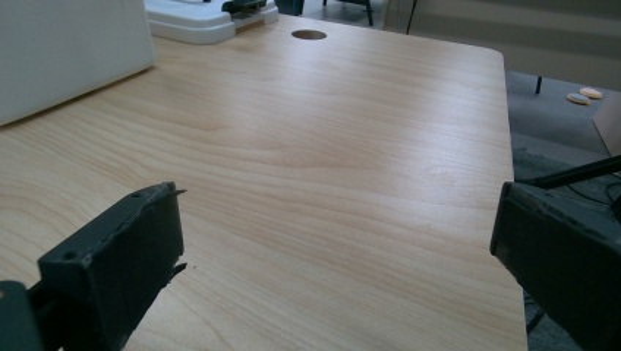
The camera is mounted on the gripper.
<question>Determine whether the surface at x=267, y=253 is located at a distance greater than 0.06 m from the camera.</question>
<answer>Yes</answer>
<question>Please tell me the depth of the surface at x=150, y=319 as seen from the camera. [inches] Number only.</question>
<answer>5.0</answer>
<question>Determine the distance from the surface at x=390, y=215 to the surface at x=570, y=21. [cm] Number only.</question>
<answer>142.7</answer>
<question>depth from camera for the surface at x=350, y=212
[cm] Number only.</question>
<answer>17.8</answer>
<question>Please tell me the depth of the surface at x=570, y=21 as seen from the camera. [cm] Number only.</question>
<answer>113.1</answer>
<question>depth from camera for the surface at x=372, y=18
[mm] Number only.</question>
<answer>2839</answer>
